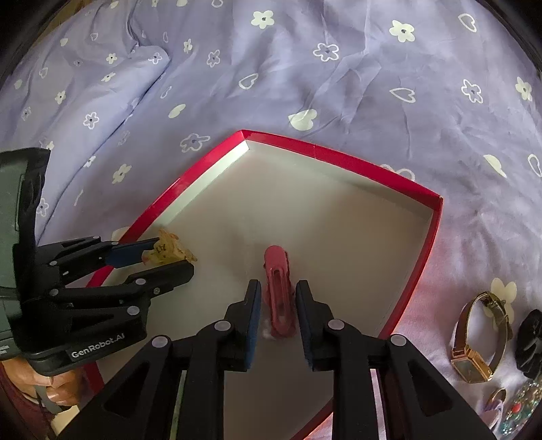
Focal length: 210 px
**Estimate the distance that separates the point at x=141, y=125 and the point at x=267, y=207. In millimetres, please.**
381 mm

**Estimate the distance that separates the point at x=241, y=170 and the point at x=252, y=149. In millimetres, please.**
31 mm

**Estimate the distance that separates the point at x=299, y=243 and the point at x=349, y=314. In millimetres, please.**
60 mm

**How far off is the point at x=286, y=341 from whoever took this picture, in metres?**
0.110 m

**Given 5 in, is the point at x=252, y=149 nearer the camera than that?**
nope

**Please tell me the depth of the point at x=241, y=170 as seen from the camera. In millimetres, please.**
207 mm

